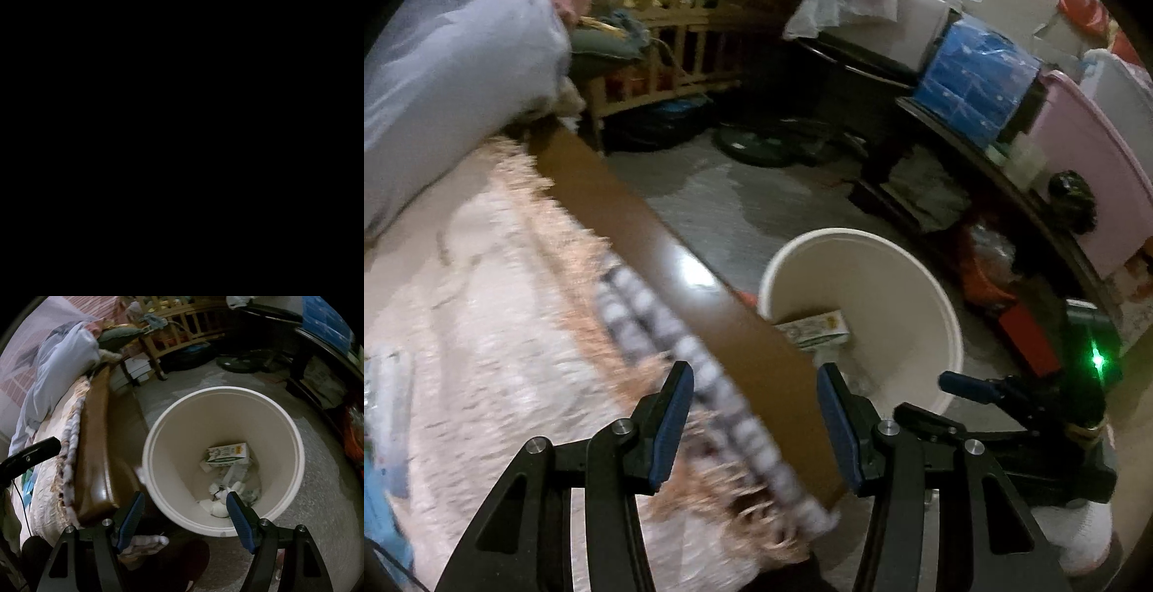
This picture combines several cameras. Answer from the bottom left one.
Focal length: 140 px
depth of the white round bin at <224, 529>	15.1 centimetres.
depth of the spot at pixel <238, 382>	75.3 centimetres.
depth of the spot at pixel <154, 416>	80.1 centimetres.
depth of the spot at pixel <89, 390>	28.1 centimetres.
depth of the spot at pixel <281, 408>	19.2 centimetres.
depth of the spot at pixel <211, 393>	25.9 centimetres.
